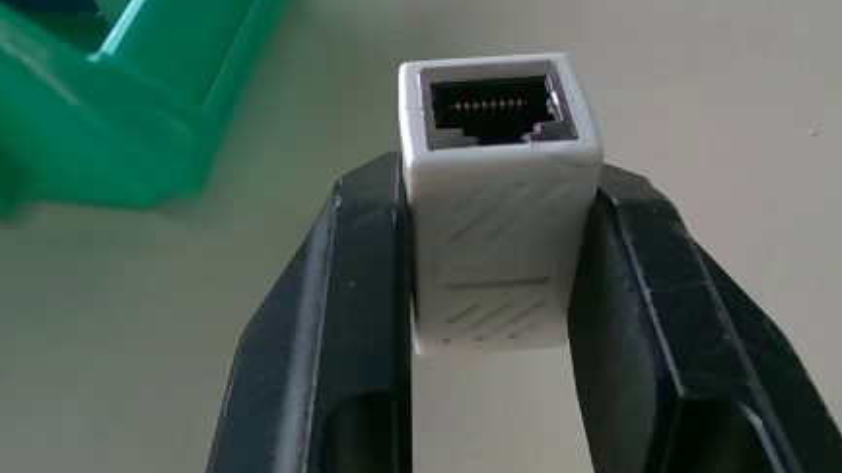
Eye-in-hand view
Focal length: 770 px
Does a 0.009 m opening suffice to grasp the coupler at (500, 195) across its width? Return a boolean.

False

